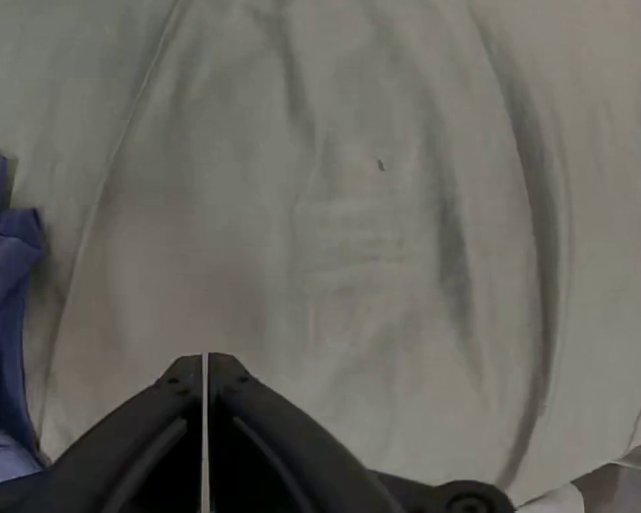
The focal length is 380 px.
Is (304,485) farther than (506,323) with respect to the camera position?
No

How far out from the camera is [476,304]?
0.171 meters

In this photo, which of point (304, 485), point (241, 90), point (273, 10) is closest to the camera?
point (304, 485)

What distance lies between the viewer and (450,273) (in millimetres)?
174

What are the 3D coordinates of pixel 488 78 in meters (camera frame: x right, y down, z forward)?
(0.116, -0.107, 0.215)

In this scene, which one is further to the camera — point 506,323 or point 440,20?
point 440,20

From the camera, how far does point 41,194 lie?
0.522 ft

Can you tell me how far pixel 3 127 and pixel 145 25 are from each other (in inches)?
4.79

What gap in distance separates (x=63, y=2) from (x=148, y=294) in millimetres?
265

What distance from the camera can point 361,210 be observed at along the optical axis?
6.99 inches

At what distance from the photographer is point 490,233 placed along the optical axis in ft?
0.599

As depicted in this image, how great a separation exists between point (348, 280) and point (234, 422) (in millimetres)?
99

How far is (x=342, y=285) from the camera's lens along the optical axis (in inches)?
6.56

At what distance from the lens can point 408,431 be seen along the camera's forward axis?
0.152m

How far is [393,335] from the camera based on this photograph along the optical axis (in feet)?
0.534

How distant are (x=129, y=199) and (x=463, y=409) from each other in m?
0.186

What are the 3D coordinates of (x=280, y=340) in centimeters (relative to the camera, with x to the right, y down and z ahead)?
(-1.6, 3.5, 15.7)

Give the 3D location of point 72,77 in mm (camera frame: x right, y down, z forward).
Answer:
(-154, -115, 183)

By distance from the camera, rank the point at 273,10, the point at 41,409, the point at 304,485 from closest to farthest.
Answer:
the point at 304,485 → the point at 41,409 → the point at 273,10

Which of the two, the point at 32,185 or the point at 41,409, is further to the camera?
the point at 32,185

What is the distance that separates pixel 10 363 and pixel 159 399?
0.116 meters

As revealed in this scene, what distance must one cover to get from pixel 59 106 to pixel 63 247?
0.098 meters

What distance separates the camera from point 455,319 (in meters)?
0.168
